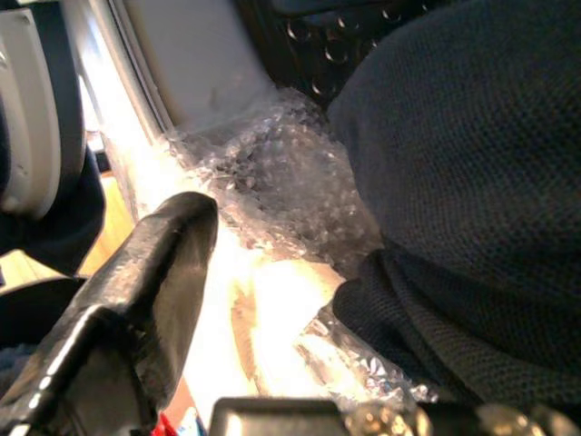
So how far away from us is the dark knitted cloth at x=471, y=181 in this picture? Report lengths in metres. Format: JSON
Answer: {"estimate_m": 0.061}
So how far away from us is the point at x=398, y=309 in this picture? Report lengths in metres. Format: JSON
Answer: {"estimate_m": 0.088}
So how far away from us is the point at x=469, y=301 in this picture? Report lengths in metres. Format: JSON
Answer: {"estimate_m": 0.069}
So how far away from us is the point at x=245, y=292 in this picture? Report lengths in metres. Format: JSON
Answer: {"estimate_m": 0.126}
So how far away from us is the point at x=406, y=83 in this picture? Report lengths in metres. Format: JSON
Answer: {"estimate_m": 0.072}
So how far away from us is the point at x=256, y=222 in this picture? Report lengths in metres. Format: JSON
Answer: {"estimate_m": 0.138}
